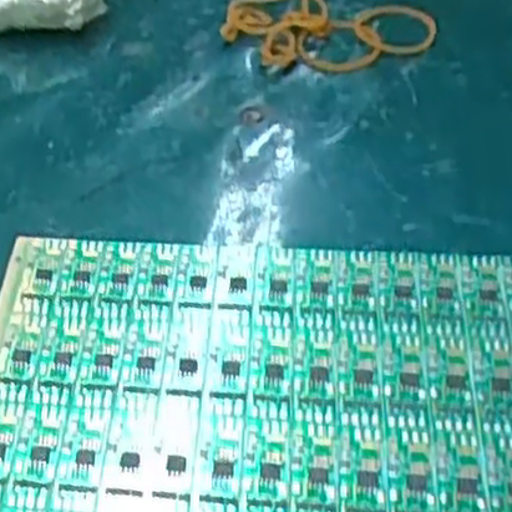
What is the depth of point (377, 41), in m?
0.364
